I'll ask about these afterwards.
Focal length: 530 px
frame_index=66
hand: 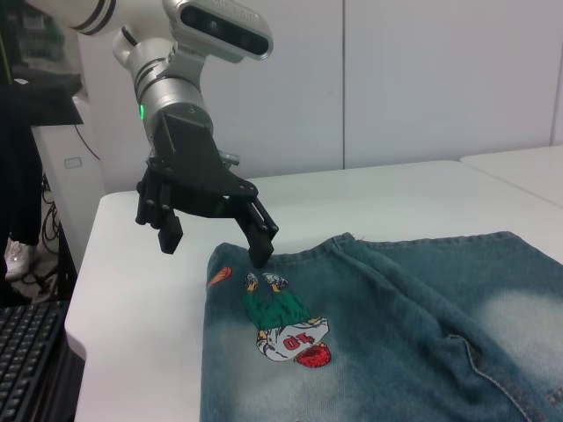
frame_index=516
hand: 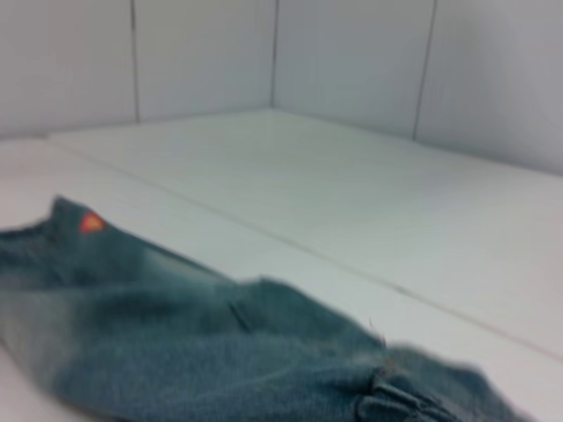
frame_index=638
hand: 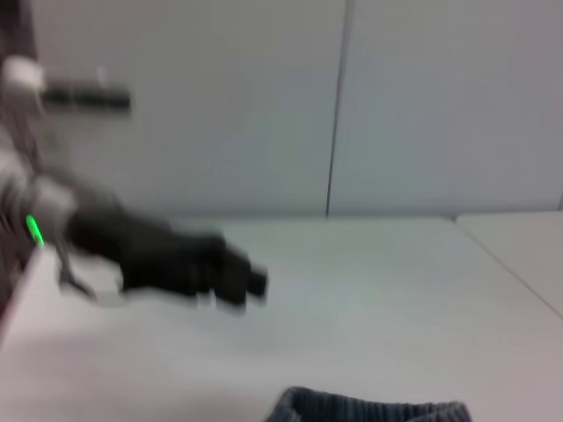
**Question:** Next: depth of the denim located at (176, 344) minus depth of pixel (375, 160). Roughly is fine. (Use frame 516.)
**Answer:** -23 inches.

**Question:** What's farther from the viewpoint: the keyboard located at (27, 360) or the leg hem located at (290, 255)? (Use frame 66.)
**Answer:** The keyboard.

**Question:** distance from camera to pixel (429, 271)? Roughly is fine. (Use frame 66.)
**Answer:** 21 inches.

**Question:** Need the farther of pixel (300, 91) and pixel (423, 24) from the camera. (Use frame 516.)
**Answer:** Pixel (300, 91).

